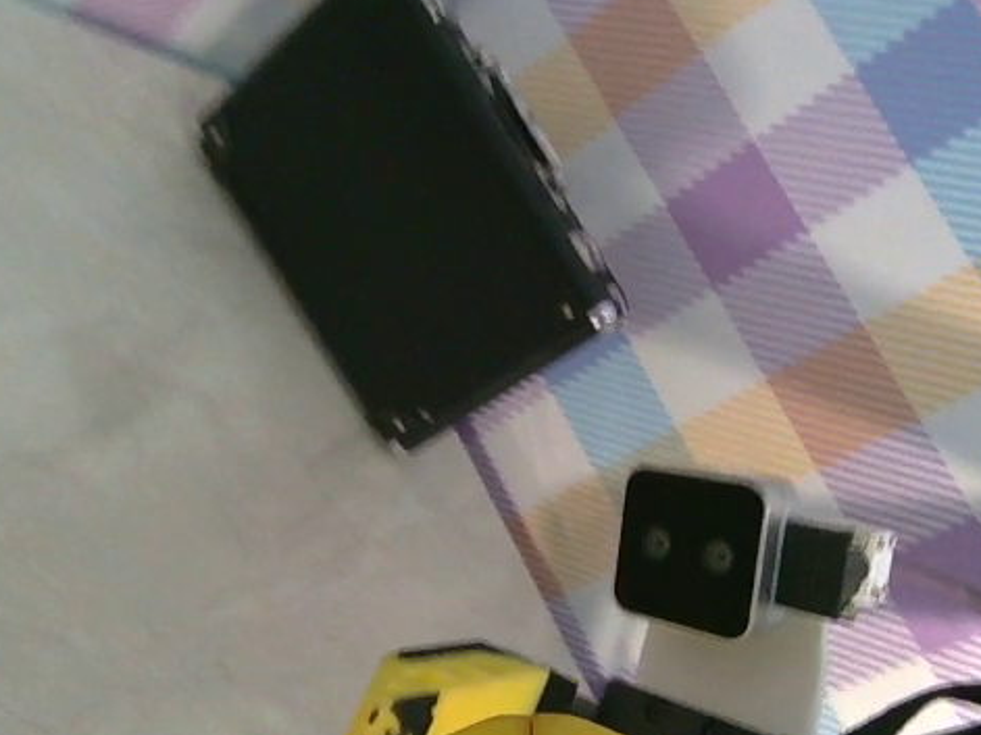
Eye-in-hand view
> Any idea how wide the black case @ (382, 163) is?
Approx. 0.216 metres.
